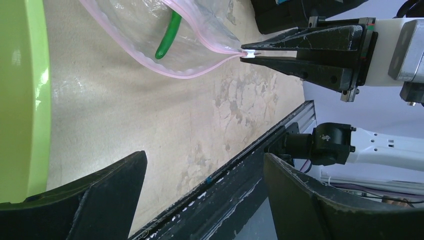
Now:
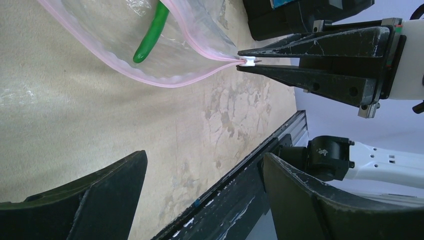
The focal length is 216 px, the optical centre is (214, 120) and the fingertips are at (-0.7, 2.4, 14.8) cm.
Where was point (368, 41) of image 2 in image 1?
[345, 37]
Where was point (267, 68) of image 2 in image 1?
[265, 59]
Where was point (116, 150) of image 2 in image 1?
[142, 130]
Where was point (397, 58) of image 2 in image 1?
[371, 51]
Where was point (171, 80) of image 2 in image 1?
[186, 72]
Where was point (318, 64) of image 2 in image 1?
[310, 56]
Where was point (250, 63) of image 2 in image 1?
[251, 55]
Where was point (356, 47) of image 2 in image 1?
[336, 42]
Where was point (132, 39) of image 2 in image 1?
[154, 39]
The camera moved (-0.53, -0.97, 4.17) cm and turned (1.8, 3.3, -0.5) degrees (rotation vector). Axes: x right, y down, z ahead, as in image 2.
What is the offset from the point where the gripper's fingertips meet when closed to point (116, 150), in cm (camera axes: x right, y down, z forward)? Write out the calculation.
In image 1: (142, 130)
Lens distortion: small
Corrected for the turn = (142, 130) rotated by (-1.8, -3.3, 0.5) degrees = (128, 136)
Disparity in y = 136 - 150 = -14 px
Pixels from centre = 136 - 120 = 16 px
Depth = (focal length * move down - pixels from centre * move ahead) / disparity = (216 * (-0.97) - 16 * 4.17) / (-14) = (-209.52 - 66.72) / (-14) = -276.24 / (-14) = 19.7 cm
Right of the camera = (x - centre x) * depth / focal length = (116 - 214) * 19.7 / 216 = -8.9 cm
Down from the camera = (y - centre y) * depth / focal length = (150 - 120) * 19.7 / 216 = 2.7 cm
From the fingertips = (right, down, depth) - fingertips = (-8.9, 2.7, 19.7) - (-0.7, 2.4, 14.8) = (-8.2, 0.3, 4.9) cm
Between the fingers? no
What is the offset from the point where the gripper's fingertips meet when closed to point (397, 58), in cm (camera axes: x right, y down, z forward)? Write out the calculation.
In image 1: (371, 51)
Lens distortion: small
Corrected for the turn = (371, 51) rotated by (-1.8, -3.3, 0.5) degrees = (352, 62)
Disparity in x = 352 - 397 = -45 px
Pixels from centre = 352 - 214 = 138 px
Depth = (focal length * move right - pixels from centre * move ahead) / disparity = (216 * (-0.53) - 138 * 4.17) / (-45) = (-114.48 - 575.46) / (-45) = -689.94 / (-45) = 15.3 cm
Right of the camera ~ 13.1 cm
Down from the camera ~ -4.5 cm
From the fingertips = (right, down, depth) - fingertips = (13.1, -4.5, 15.3) - (-0.7, 2.4, 14.8) = (13.8, -6.9, 0.5) cm
Between the fingers? no
